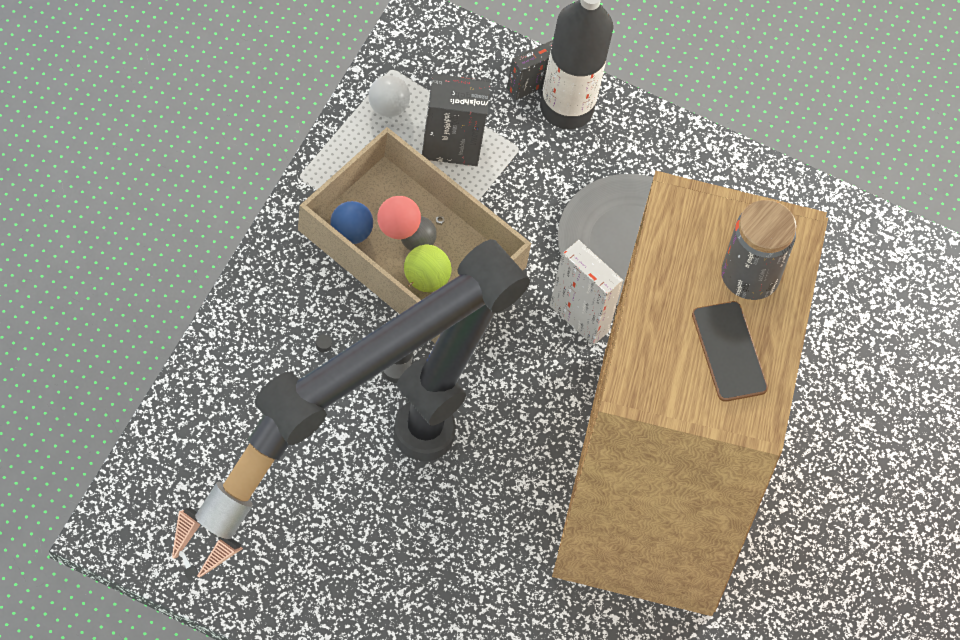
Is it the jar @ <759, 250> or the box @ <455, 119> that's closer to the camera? jar
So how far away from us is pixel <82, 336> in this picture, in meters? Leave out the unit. 5.54
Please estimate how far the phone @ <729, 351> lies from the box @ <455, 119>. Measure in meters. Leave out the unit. 0.81
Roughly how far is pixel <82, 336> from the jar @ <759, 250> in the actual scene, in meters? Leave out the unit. 1.96
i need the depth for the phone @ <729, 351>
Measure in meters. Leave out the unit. 3.98
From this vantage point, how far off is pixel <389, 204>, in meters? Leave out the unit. 4.55
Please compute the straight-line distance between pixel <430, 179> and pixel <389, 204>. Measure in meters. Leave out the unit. 0.13
